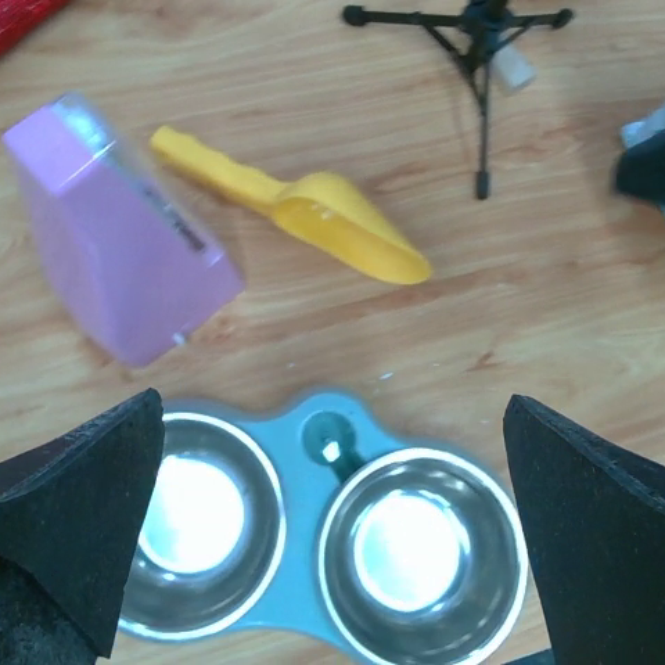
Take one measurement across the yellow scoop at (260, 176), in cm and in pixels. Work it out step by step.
Real size: about 22.3 cm
Edge pixels: (165, 126), (429, 265)
Apparent size = sqrt((429 - 165)^2 + (265 - 126)^2) = 298 px
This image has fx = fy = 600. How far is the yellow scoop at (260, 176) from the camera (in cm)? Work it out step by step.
Distance = focal length * real size / apparent size = 600 * 22.3 / 298 = 44.9 cm
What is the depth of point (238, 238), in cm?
45.5
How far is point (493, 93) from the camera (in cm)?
50.3
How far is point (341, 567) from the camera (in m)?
0.370
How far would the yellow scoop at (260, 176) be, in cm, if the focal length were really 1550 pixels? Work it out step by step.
Distance = focal length * real size / apparent size = 1550 * 22.3 / 298 = 116.0 cm
